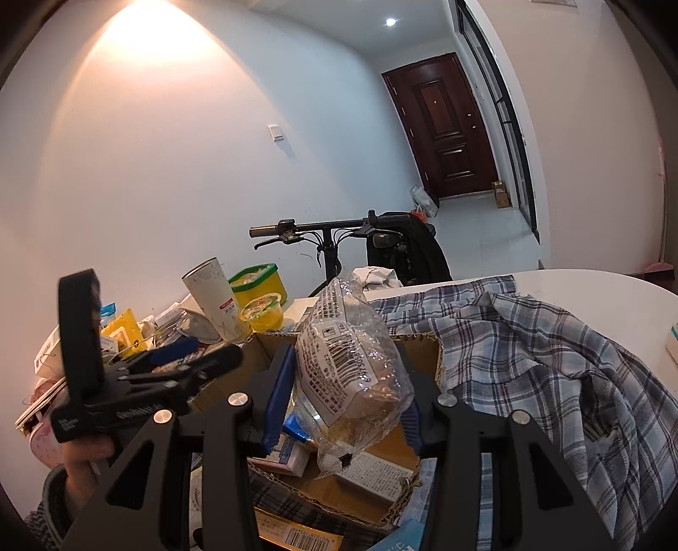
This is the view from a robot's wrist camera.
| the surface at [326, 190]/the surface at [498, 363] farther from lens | The surface at [326, 190]. |
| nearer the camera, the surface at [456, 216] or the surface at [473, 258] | The surface at [473, 258]. |
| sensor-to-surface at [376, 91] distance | 2.57 metres. |
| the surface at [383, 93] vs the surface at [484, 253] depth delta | 0.92 metres. |
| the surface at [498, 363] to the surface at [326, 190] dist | 1.49 metres. |
